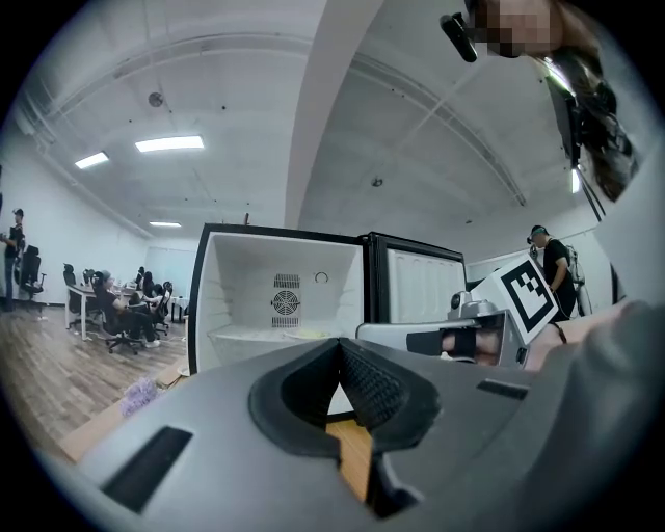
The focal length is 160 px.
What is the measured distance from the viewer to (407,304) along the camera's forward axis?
1.158ft

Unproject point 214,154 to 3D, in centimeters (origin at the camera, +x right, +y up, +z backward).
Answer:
(-222.1, 207.2, -215.9)

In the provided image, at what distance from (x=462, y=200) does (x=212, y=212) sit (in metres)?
6.824

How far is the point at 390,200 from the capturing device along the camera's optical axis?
341.4 centimetres

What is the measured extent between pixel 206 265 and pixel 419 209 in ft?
14.286

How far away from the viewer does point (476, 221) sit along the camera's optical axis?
11.705 ft

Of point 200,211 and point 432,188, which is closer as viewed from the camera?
point 432,188

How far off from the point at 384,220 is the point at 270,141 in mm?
3352

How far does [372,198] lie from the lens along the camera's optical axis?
3441 millimetres

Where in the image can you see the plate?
[299, 334]

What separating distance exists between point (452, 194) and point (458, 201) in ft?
1.111

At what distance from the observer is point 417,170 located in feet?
8.394

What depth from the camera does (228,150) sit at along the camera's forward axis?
216.3 cm

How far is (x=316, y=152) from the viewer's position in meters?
1.088

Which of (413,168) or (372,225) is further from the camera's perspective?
(372,225)

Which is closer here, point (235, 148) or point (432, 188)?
point (235, 148)

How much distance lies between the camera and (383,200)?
135.50 inches

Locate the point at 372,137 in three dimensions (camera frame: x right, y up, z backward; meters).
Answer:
(0.630, 2.033, -2.068)
